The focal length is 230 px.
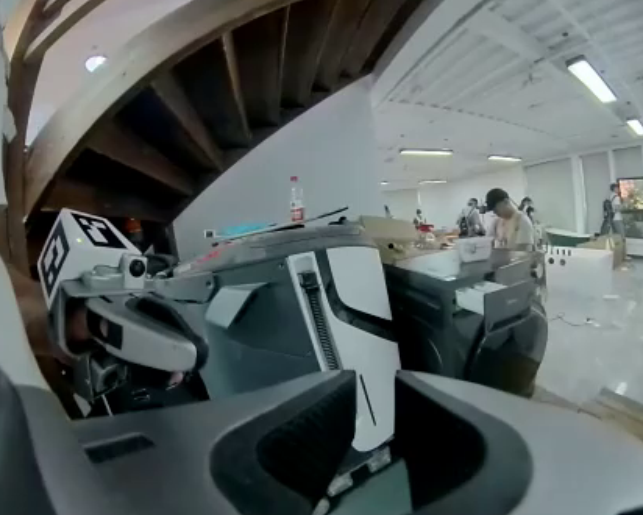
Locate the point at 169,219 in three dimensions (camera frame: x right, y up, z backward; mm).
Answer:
(-1176, 286, -1730)

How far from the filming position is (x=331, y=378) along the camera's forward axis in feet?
0.315

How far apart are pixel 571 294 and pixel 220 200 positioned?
14.251ft

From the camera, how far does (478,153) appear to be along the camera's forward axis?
179.95 inches

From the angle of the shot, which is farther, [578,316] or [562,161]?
[562,161]

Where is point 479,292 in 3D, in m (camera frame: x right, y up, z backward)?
(0.510, -0.118, -0.645)

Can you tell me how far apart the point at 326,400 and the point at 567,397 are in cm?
205.5

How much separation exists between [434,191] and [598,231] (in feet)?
12.998

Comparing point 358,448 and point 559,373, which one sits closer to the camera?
point 358,448

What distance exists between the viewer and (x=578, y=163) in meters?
2.904

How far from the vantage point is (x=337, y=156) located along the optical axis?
1992 millimetres

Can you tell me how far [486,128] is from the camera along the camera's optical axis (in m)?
3.341

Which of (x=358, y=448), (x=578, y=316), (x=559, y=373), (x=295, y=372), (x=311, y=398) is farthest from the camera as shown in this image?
(x=578, y=316)

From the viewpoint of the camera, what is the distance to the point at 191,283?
21.99 inches

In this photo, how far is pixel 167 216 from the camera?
5.609 ft

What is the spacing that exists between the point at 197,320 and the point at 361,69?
2392 millimetres

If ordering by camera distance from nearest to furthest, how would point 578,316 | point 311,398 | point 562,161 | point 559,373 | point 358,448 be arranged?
point 311,398, point 358,448, point 559,373, point 578,316, point 562,161

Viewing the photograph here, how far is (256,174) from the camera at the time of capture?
1.847 metres

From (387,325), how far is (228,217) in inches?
59.99

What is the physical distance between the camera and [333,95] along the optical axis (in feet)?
6.223

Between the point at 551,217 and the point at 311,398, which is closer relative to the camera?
the point at 311,398

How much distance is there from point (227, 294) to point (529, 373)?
128.1cm

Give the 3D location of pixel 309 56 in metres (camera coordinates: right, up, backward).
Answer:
(-0.127, 1.165, -1.157)
